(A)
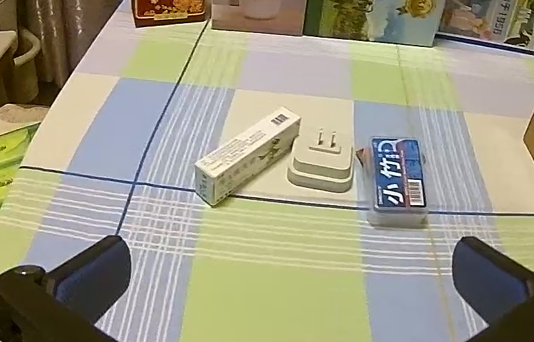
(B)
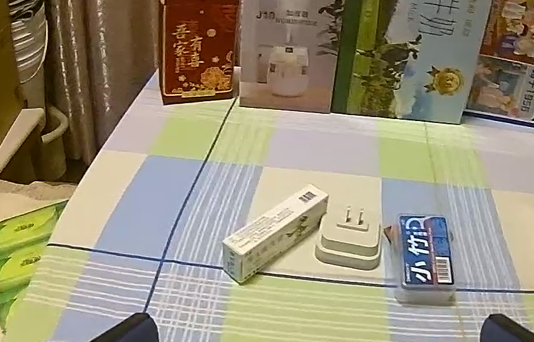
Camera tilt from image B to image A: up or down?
Down
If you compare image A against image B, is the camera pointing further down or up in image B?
Up
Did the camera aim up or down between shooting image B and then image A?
Down
